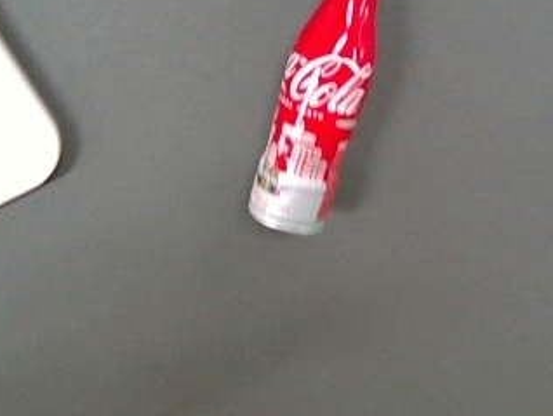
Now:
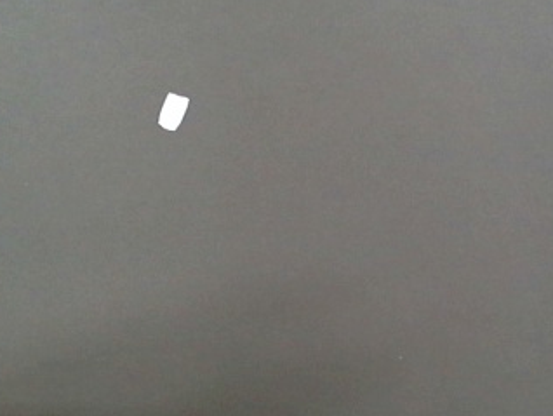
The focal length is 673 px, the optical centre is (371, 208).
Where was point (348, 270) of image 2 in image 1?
[527, 275]
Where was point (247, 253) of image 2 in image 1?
[409, 265]
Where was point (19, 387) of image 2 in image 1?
out of view
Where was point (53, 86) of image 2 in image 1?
[166, 91]
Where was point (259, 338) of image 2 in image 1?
[426, 357]
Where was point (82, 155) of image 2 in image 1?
[208, 170]
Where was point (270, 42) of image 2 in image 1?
[427, 12]
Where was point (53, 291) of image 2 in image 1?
[188, 324]
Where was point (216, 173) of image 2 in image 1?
[368, 177]
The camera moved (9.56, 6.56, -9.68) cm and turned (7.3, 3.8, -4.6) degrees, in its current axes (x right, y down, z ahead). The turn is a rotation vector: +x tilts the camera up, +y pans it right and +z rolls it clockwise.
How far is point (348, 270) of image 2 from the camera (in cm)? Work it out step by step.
In image 1: (527, 275)
Lens distortion: small
With the camera's turn undone = (527, 275) rotated by (-7.3, -3.8, 4.6) degrees = (474, 372)
Shift in x = 474 - 348 = 126 px
Pixels from centre = 474 - 371 = 103 px
Depth = (focal length * move right - pixels from centre * move ahead) / shift = (673 * 9.56 - 103 * (-9.68)) / 126 = (6433.88 - (-997.04)) / 126 = 7430.92 / 126 = 59.0 cm
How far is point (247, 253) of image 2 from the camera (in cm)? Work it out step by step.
In image 1: (409, 265)
Lens distortion: small
With the camera's turn undone = (409, 265) rotated by (-7.3, -3.8, 4.6) degrees = (356, 354)
Shift in x = 356 - 247 = 109 px
Pixels from centre = 356 - 371 = -15 px
Depth = (focal length * move right - pixels from centre * move ahead) / shift = (673 * 9.56 - (-15) * (-9.68)) / 109 = (6433.88 - 145.2) / 109 = 6288.68 / 109 = 57.7 cm
